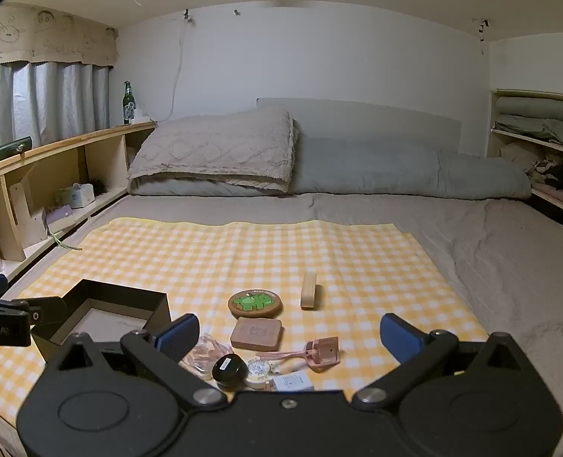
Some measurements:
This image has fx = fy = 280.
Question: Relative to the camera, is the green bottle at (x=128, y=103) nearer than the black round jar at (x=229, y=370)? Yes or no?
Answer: no

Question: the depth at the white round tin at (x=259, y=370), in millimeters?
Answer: 347

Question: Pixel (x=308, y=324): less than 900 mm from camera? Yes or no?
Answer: yes

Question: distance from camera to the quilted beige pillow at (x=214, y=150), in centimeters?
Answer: 108.3

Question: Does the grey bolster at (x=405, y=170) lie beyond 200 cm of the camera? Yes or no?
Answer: no

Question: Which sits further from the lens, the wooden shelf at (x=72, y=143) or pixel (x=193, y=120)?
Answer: pixel (x=193, y=120)

